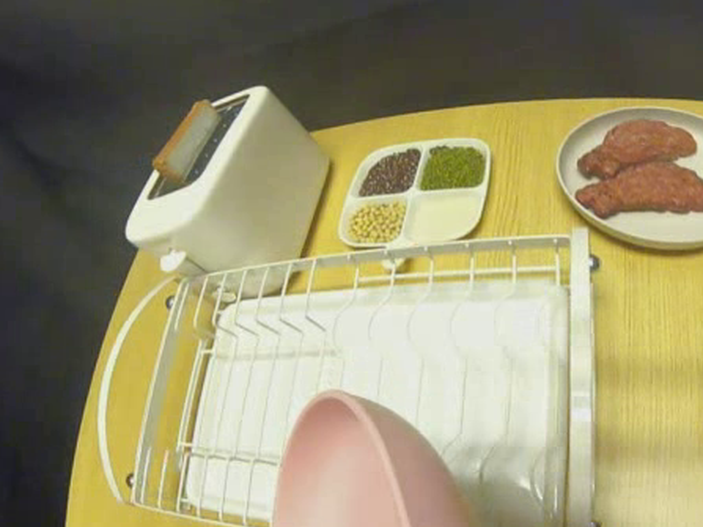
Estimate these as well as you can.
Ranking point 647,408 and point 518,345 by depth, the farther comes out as point 518,345.
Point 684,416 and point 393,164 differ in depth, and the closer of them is point 684,416.
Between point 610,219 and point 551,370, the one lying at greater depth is point 610,219.
